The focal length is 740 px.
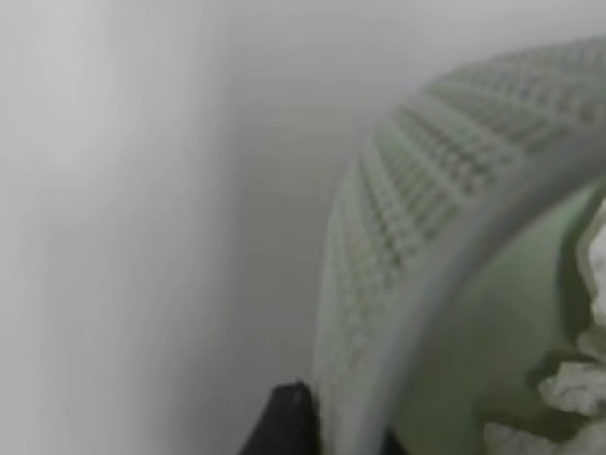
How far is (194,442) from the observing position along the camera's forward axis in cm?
22.3

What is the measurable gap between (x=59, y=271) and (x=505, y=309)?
0.121 m

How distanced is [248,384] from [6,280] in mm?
74

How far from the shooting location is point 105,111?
0.195 m

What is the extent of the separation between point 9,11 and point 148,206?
5.9 centimetres

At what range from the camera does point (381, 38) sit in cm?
19.4

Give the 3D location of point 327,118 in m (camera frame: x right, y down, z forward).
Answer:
(0.006, -0.029, 0.199)

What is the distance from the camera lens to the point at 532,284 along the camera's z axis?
0.187 meters

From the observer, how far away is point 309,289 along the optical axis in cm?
21.1

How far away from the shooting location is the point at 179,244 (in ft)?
0.676

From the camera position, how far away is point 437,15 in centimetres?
19.3

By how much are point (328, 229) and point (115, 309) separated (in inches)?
2.55

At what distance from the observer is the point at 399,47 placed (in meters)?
0.195

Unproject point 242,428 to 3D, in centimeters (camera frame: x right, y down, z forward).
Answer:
(-1.8, 6.1, 22.3)

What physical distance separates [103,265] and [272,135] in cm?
5.9

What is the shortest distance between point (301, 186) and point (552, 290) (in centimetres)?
7.1

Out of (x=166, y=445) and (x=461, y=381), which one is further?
(x=166, y=445)

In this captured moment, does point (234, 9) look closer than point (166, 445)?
Yes

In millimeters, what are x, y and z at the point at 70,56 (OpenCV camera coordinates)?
(-59, -43, 191)

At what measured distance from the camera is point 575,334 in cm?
19.1
